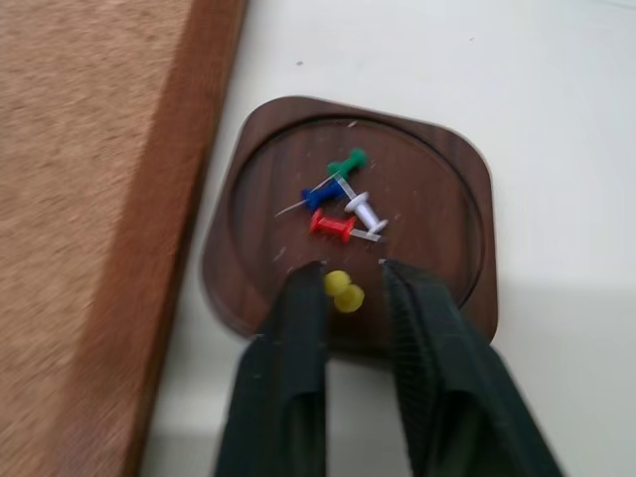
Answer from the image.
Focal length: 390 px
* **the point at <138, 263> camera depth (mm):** 103
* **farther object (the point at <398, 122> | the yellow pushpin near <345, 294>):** point at <398, 122>
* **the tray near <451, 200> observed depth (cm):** 13
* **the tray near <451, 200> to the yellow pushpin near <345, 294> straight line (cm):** 5
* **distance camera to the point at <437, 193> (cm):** 13
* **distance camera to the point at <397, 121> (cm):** 14
